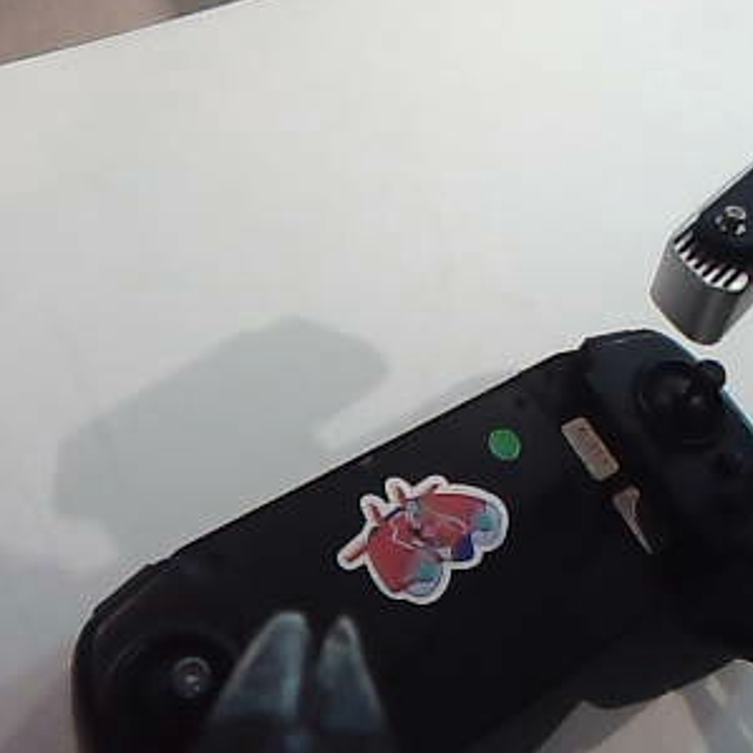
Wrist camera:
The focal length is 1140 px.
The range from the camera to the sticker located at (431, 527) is 317 mm.
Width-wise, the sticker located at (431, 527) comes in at 34 mm.
